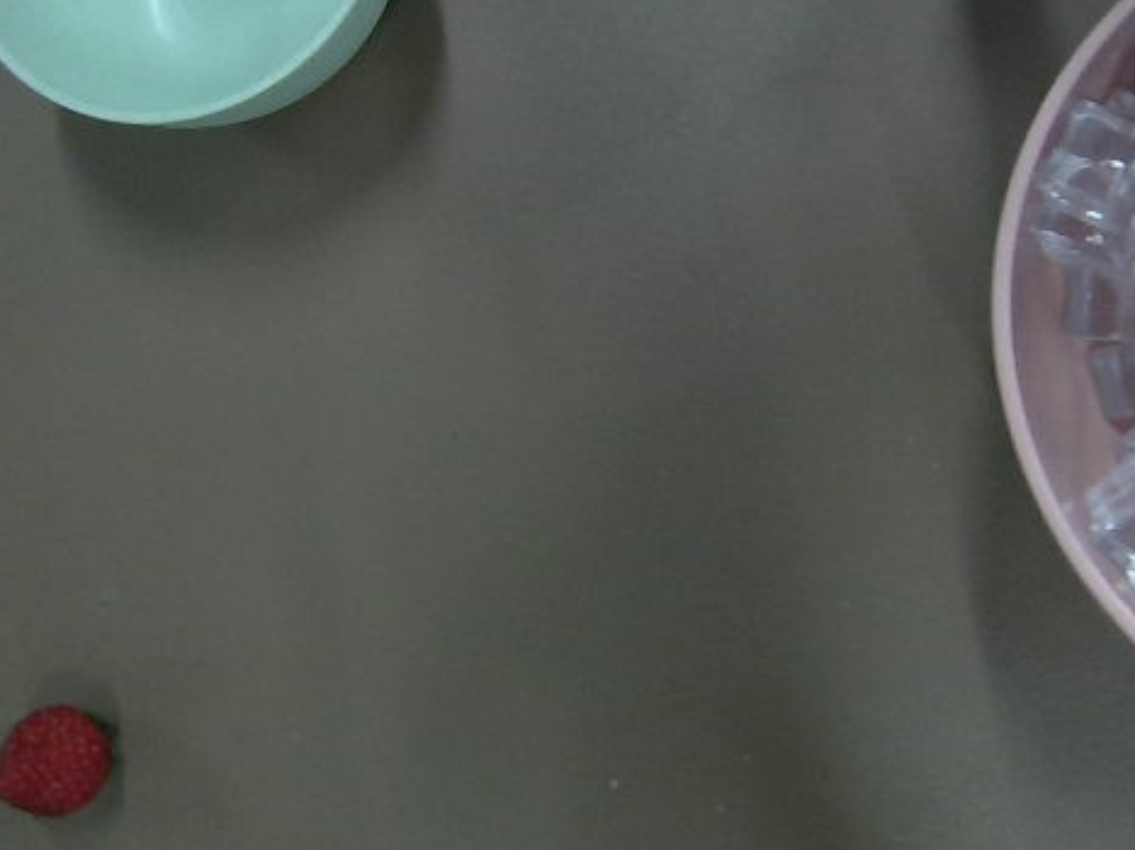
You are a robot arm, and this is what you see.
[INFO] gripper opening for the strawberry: 3.1 cm
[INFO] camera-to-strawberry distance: 33.1 cm
